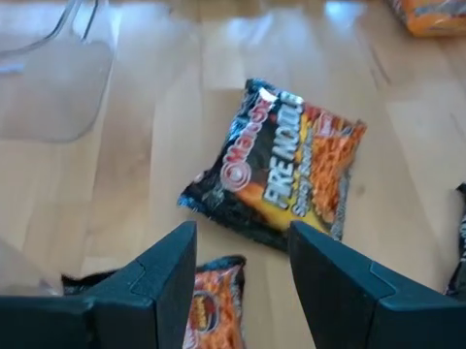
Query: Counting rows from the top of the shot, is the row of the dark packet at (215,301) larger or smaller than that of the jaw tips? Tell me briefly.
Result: The row number is larger for the dark packet at (215,301).
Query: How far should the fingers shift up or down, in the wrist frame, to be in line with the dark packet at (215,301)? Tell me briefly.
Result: Shift 3.3 in down to line up.
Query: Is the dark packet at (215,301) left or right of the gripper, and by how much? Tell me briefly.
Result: Roughly 0.3 in left.
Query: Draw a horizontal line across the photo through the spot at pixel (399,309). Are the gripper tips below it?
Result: No.
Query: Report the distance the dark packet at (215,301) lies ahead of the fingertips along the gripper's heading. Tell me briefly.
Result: 2.4 in from the fingertips.
